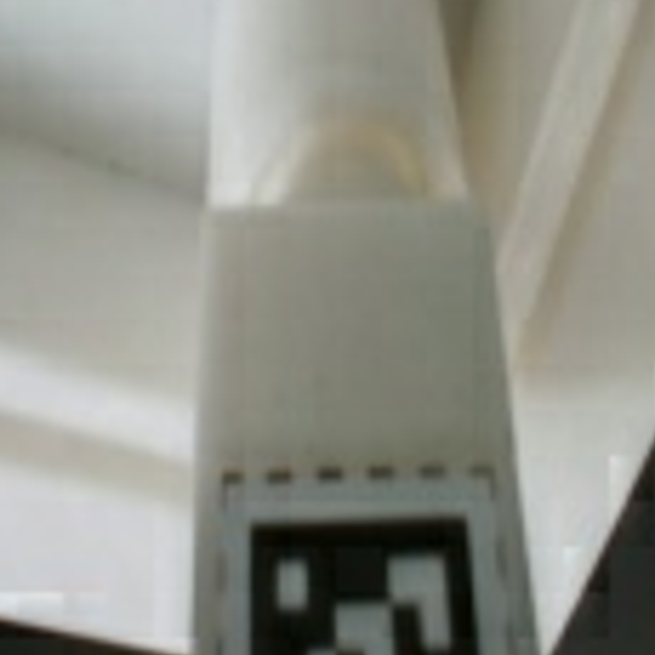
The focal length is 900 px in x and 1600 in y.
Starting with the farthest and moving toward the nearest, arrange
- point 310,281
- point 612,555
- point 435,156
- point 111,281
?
point 612,555 > point 111,281 > point 435,156 > point 310,281

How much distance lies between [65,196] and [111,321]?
1.5cm

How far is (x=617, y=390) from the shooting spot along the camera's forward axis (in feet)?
0.397

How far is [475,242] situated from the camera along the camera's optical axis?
0.277ft

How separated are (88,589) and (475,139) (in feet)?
0.218

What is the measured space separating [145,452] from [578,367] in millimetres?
59

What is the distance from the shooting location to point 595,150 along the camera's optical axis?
0.105 metres

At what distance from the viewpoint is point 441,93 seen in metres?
0.112

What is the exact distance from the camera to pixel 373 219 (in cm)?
8.4

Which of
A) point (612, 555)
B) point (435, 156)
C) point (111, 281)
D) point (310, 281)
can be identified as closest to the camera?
point (310, 281)

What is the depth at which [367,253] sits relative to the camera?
0.083 meters

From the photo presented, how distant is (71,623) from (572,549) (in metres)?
0.075

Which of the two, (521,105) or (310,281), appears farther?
(521,105)

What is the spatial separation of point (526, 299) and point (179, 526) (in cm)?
5.2

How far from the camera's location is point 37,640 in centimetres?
18.0

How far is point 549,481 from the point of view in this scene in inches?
5.05

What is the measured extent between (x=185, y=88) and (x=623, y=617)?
11.5 cm

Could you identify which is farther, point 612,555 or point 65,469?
point 612,555

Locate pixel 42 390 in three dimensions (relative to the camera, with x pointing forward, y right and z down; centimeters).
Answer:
(11.8, -3.8, 0.5)

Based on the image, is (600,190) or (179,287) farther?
(179,287)

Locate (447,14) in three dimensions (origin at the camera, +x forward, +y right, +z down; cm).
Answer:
(12.7, 1.7, -2.5)

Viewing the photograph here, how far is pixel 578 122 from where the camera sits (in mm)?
104

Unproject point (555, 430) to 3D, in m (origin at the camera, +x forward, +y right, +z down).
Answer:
(0.124, 0.031, 0.008)
